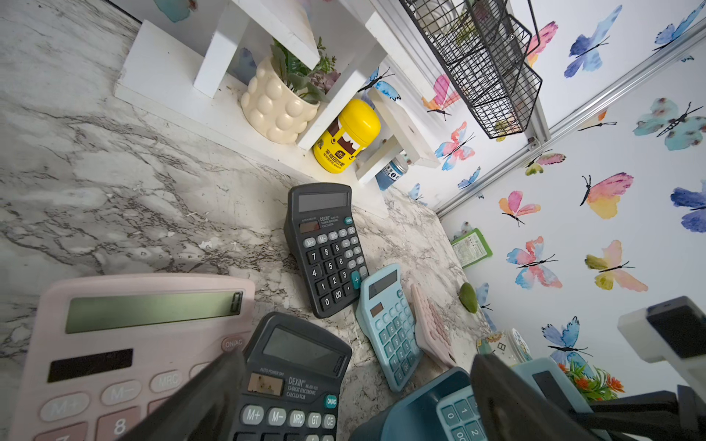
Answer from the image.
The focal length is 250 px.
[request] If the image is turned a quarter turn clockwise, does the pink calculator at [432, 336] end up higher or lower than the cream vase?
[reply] Lower
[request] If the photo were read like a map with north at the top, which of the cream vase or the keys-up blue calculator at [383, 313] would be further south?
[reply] The keys-up blue calculator
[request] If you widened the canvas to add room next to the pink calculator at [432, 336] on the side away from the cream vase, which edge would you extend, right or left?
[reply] Right
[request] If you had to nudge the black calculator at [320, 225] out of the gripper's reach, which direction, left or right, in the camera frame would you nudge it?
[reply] Left
